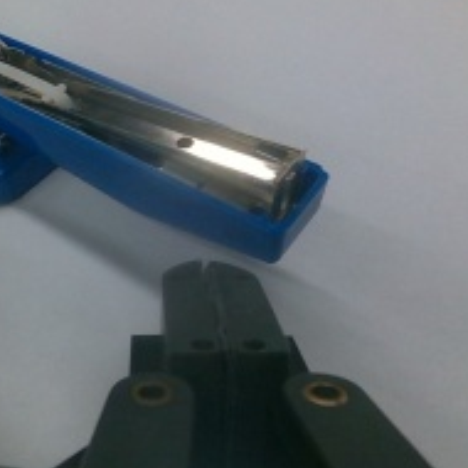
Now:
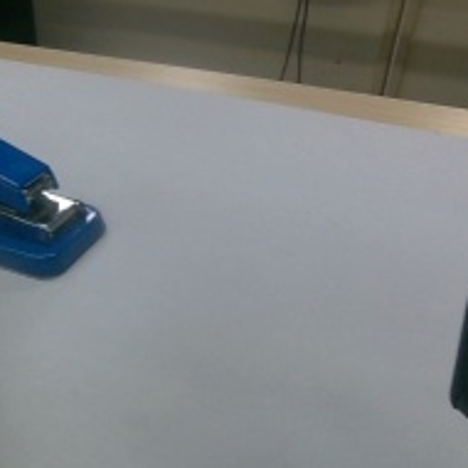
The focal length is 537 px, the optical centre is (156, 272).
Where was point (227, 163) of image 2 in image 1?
[286, 51]
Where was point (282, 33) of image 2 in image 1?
out of view
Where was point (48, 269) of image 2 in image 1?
out of view
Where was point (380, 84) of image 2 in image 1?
out of view
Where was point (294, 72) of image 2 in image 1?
out of view
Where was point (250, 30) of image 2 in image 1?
out of view
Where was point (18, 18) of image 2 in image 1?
out of view
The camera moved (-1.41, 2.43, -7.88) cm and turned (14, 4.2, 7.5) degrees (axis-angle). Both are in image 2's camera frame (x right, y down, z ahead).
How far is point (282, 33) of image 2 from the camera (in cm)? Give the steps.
Match in image 1: out of view, so can't triangulate
Depth ~ 135.7 cm
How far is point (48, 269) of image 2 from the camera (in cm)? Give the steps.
Match in image 1: out of view, so can't triangulate
Depth ~ 23.7 cm
